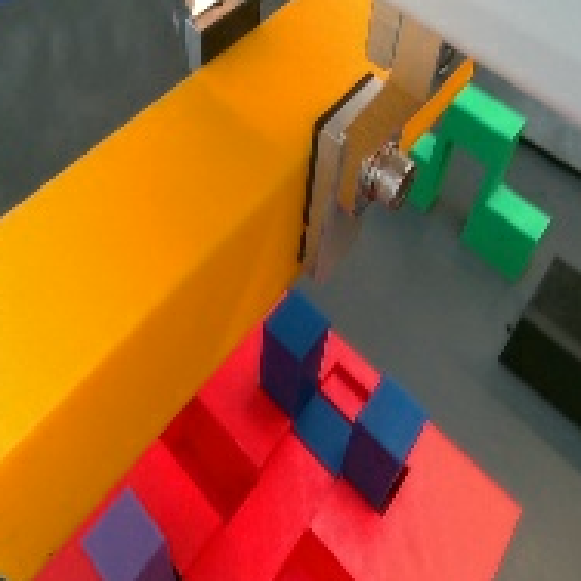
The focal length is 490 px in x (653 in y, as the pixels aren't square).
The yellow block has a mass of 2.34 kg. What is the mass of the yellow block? 2.34 kg
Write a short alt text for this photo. A robot gripper holds a large yellow block above a red board with colored pieces set into it.
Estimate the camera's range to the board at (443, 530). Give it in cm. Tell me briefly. Close to 30.5 cm.
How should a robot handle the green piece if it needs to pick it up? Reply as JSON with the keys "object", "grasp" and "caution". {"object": "green piece", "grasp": "close the fingers on opposite flat sides of one of its solid parts", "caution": "let go of the yellow block first and avoid bumping the nearby black object"}
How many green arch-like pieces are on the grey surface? Just one
